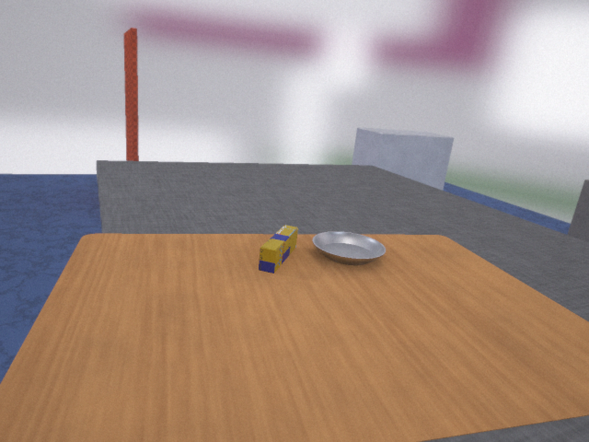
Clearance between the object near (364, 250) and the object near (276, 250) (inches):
0.7
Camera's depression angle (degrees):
18
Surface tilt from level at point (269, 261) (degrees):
90
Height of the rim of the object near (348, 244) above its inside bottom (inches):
0.4
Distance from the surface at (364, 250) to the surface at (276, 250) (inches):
4.9
